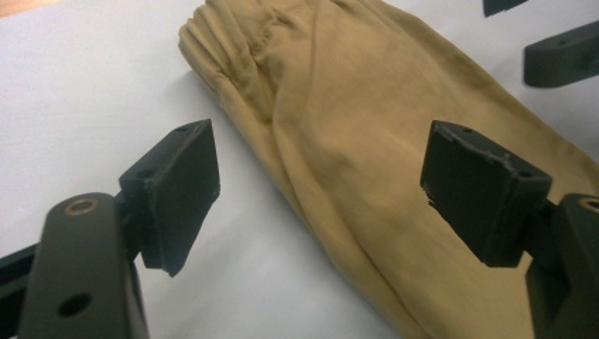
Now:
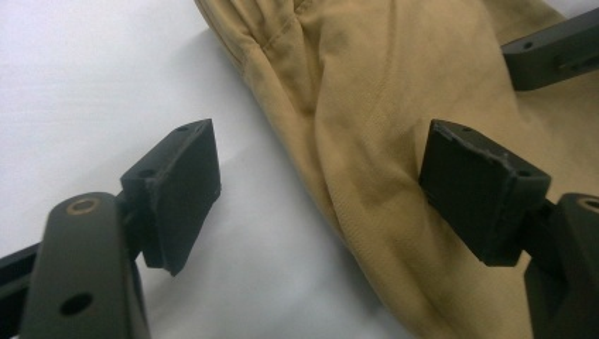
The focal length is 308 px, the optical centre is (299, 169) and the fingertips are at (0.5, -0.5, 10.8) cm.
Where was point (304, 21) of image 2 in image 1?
[257, 60]
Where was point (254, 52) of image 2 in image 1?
[225, 84]
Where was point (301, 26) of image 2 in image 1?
[255, 63]
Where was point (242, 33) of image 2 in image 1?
[216, 71]
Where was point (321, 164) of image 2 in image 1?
[280, 154]
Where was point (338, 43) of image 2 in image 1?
[280, 69]
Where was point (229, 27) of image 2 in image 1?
[206, 68]
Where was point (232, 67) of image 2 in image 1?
[210, 96]
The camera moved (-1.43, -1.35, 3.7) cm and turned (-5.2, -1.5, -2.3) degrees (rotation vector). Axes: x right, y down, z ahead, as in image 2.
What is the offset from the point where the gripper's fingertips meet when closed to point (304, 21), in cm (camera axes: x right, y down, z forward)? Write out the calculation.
Match in image 1: (257, 60)
Lens distortion: small
With the camera's turn undone = (257, 60) rotated by (5.2, 1.5, 2.3) degrees = (269, 26)
Shift in x = 269 - 304 = -35 px
Pixels from centre = 269 - 299 = -30 px
Depth = (focal length * move right - pixels from centre * move ahead) / shift = (308 * (-1.43) - (-30) * 3.7) / (-35) = (-440.44 - (-111)) / (-35) = -329.44 / (-35) = 9.4 cm
Right of the camera = (x - centre x) * depth / focal length = (304 - 299) * 9.4 / 308 = 0.2 cm
Down from the camera = (y - centre y) * depth / focal length = (21 - 169) * 9.4 / 308 = -4.5 cm
Offset = (right, down, depth) - fingertips = (0.2, -4.5, 9.4) - (0.5, -0.5, 10.8) = (-0.3, -4.0, -1.4) cm
Between the fingers? no
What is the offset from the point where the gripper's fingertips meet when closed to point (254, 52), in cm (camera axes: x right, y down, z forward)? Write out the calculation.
Match in image 1: (225, 84)
Lens distortion: small
With the camera's turn undone = (225, 84) rotated by (5.2, 1.5, 2.3) degrees = (235, 51)
Shift in x = 235 - 254 = -19 px
Pixels from centre = 235 - 299 = -64 px
Depth = (focal length * move right - pixels from centre * move ahead) / shift = (308 * (-1.43) - (-64) * 3.7) / (-19) = (-440.44 - (-236.8)) / (-19) = -203.64 / (-19) = 10.7 cm
Right of the camera = (x - centre x) * depth / focal length = (254 - 299) * 10.7 / 308 = -1.6 cm
Down from the camera = (y - centre y) * depth / focal length = (52 - 169) * 10.7 / 308 = -4.1 cm
Offset = (right, down, depth) - fingertips = (-1.6, -4.1, 10.7) - (0.5, -0.5, 10.8) = (-2.1, -3.6, -0.1) cm
Between the fingers? no
